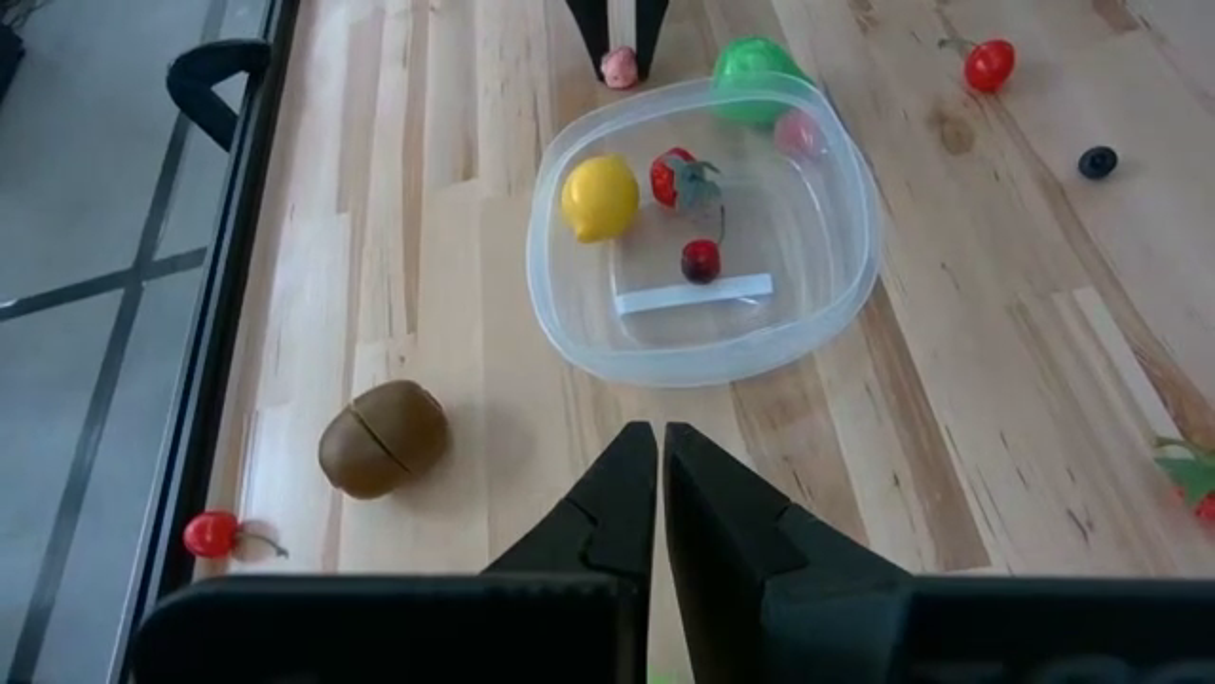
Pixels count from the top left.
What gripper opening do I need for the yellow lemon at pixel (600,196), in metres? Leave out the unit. 0.043
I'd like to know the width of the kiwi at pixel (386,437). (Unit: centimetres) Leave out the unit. 6.3
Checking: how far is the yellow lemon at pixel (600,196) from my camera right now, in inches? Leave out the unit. 13.4
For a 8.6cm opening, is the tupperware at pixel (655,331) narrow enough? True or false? False
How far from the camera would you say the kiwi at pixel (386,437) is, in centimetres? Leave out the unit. 29.9
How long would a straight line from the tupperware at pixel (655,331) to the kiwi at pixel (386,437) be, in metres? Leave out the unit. 0.150
